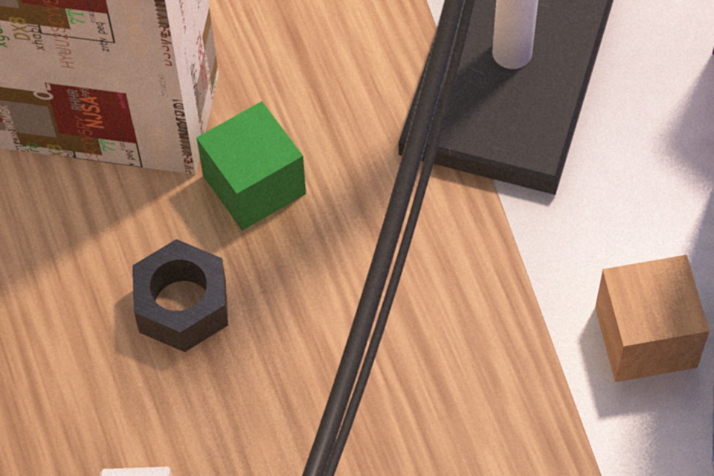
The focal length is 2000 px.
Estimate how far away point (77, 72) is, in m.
0.83
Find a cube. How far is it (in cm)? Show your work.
Location: (651, 317)
Opposite edges: (642, 262), (661, 374)
Size in the image = √((661 - 642)² + (374 - 262)²) = 114 px
Real size ≈ 5.0 cm
Depth = focal length · real size / size in the image = 2000 · 5.0 / 114 = 87.7 cm
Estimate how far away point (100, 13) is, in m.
0.79
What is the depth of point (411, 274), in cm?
86.9
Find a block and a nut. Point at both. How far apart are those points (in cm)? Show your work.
Block: pixel (252, 165), depth ≈ 85.8 cm
Nut: pixel (172, 271), depth ≈ 86.0 cm
Difference in the image plane ≈ 5.7 cm
Depth difference = 86.0 - 85.8 = 0.2 cm
Total distance = √(difference in the image plane² + depth difference²) = √(5.7² + 0.2²) = 5.7 cm
